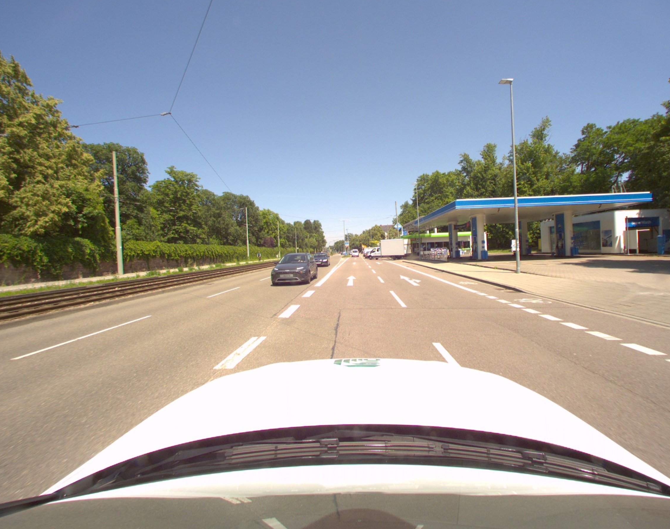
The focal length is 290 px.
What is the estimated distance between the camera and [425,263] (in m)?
27.8

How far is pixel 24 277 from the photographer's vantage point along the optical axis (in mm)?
19293

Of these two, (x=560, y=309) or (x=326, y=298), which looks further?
(x=326, y=298)

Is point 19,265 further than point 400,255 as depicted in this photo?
No

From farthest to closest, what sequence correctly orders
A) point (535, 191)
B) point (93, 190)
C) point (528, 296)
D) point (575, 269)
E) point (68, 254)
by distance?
point (535, 191)
point (93, 190)
point (68, 254)
point (575, 269)
point (528, 296)

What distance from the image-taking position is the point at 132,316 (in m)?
7.94

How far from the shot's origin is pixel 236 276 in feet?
67.5

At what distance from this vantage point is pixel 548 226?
3754 centimetres

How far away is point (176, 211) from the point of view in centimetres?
4275

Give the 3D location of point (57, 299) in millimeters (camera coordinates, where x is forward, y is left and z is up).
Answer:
(13034, 11678, -1420)

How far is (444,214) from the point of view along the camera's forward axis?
27.9 metres

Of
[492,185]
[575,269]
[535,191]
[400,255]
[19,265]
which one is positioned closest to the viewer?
[575,269]

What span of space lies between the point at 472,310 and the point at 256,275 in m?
16.7

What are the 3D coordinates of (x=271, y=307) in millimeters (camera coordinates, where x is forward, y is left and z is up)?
(8020, 1688, -1140)

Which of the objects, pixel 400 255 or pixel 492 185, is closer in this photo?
pixel 400 255

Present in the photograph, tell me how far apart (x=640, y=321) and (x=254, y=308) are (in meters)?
8.96

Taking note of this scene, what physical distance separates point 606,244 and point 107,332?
40610mm

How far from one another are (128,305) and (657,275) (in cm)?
2030

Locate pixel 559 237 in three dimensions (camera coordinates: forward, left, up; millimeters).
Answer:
(28575, -23767, 2786)

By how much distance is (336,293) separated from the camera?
10.2 meters

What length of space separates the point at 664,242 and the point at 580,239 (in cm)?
685

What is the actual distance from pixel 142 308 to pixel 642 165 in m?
47.2

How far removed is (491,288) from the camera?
1105 cm
